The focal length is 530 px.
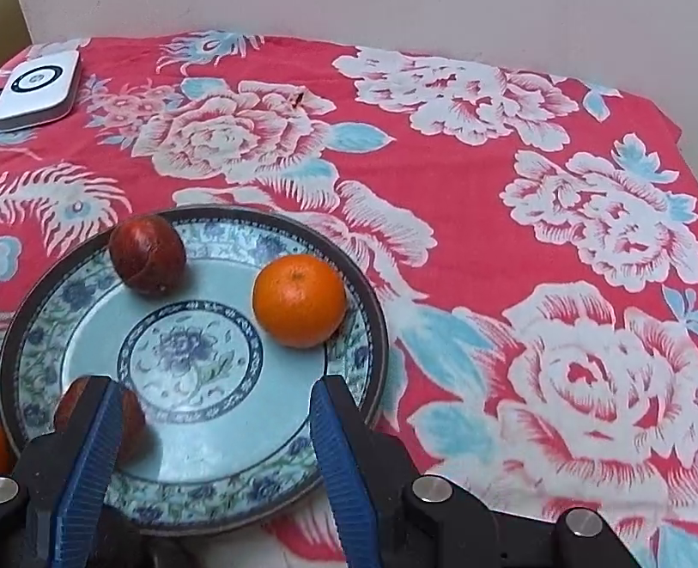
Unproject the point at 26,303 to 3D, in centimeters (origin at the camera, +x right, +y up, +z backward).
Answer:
(-13.2, -1.0, -18.9)

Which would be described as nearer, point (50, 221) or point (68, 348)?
point (68, 348)

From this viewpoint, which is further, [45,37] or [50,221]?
[45,37]

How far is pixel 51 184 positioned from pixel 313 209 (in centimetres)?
15.2

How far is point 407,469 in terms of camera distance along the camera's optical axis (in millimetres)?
92

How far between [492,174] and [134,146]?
8.28 inches

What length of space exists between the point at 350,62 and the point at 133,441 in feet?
1.010

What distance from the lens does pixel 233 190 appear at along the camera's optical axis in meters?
0.264

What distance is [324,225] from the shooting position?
0.829ft

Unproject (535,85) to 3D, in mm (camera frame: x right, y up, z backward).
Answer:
(147, 143, -361)

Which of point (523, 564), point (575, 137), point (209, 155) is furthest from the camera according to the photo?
point (575, 137)

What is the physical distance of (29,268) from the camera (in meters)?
0.222

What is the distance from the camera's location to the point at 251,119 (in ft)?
1.010

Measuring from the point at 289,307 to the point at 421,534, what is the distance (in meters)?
0.116

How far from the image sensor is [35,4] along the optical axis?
14.35 inches

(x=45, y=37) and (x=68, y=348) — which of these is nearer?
(x=68, y=348)

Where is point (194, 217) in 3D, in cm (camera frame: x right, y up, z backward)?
(-7.0, 3.0, -23.1)

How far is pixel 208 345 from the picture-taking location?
0.199m

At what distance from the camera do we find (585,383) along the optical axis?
0.659ft

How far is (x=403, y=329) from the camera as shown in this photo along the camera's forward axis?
0.706 feet

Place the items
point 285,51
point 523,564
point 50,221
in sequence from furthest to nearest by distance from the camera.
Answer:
1. point 285,51
2. point 50,221
3. point 523,564

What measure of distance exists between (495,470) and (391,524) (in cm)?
11.1

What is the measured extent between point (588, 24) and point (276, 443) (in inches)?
14.31
